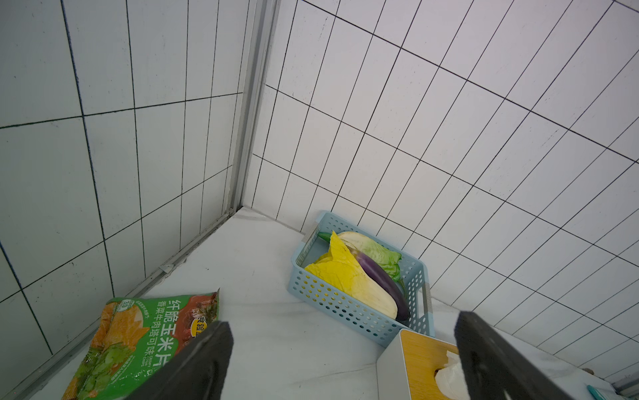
> does the tissue fall within 260 mm of gripper tips
No.
> How far apart are the jaw tips and the green snack bag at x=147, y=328 in millimetres? Number only.
335
